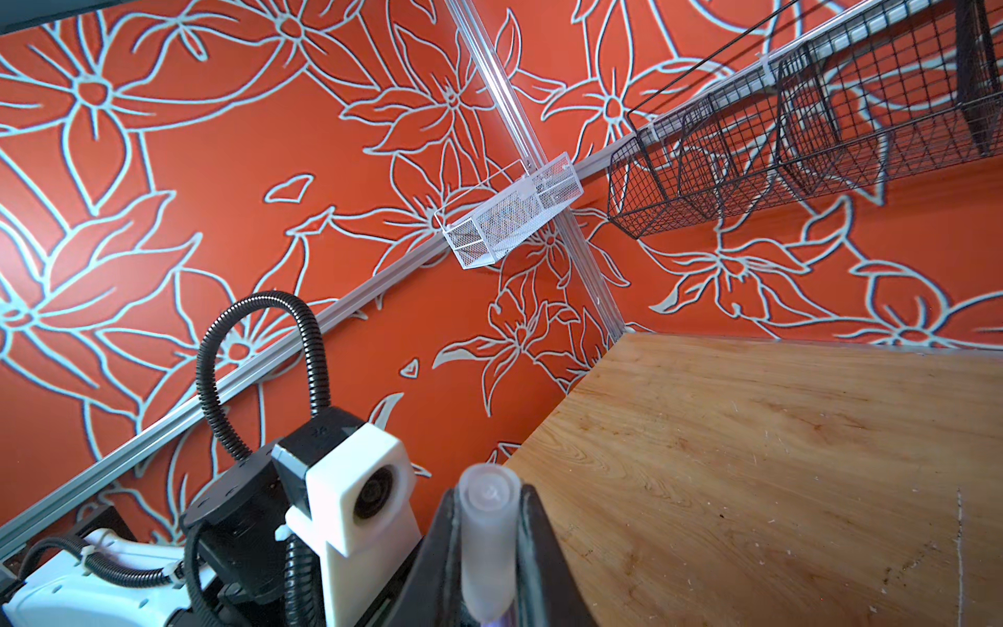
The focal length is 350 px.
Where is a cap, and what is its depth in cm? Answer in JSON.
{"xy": [487, 537], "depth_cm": 7.6}
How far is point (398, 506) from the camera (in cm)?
14.2
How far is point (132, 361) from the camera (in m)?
0.51
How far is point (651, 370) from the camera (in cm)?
70.9
